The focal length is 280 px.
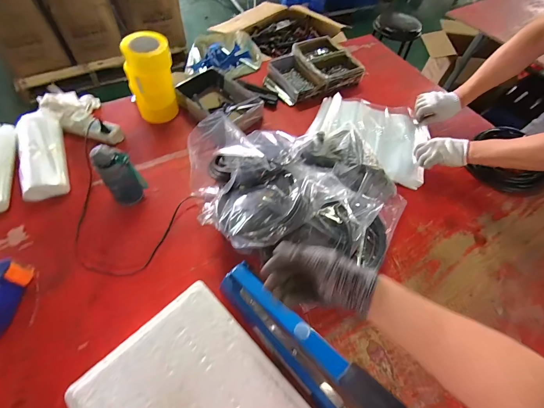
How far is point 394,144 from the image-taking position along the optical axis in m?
0.881

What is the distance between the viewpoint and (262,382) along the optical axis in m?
0.496

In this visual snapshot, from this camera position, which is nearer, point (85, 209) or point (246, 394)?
point (246, 394)

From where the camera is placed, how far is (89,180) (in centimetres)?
72.9

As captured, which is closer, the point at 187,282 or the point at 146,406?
the point at 146,406

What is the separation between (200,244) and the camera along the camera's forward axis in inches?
26.78

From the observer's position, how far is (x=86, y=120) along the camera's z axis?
781mm

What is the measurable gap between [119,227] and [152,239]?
0.087m

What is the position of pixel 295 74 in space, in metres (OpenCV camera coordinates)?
(0.086, -0.479, 1.050)

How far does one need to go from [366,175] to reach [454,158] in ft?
0.781

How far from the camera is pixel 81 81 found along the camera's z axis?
173.5 centimetres

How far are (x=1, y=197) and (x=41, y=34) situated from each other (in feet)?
4.590

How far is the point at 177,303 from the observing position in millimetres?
563

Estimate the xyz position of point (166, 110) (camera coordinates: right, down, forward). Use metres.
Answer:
(-0.314, -0.278, 0.847)

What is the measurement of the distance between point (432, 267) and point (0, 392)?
906 millimetres

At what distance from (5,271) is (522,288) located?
3.637ft

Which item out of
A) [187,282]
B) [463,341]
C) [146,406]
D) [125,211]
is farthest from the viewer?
[125,211]

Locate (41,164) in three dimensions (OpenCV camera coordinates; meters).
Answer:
(-0.573, -0.098, 0.707)

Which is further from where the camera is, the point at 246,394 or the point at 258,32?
the point at 258,32

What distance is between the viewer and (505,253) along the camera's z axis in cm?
71.9

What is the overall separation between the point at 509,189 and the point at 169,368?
0.975 m

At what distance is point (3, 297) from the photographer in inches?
21.43

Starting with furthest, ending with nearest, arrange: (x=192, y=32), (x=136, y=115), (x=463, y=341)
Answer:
(x=192, y=32), (x=136, y=115), (x=463, y=341)
